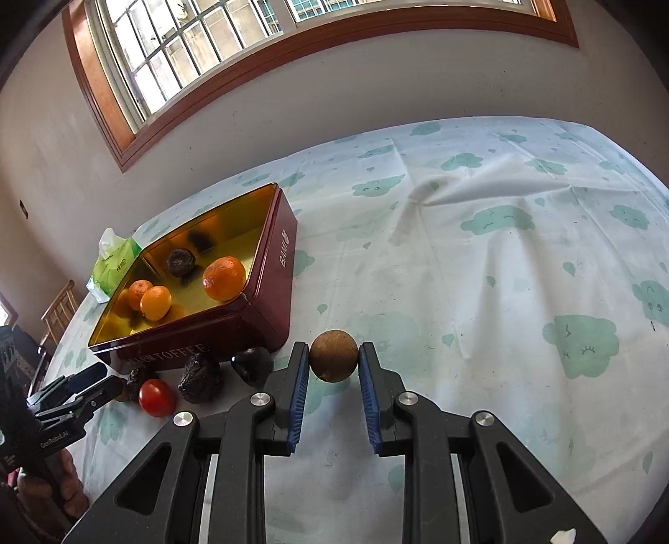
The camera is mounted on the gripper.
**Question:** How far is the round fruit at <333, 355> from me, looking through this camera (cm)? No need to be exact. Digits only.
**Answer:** 11

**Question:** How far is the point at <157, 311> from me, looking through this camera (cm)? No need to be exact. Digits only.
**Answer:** 23

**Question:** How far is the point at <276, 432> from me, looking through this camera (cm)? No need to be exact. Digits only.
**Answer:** 7

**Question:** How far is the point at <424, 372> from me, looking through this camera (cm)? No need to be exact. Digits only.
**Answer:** 12

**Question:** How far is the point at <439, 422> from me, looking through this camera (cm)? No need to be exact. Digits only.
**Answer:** 7

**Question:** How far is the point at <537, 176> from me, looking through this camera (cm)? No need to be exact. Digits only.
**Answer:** 20

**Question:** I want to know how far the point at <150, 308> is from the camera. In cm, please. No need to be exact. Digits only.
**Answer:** 23

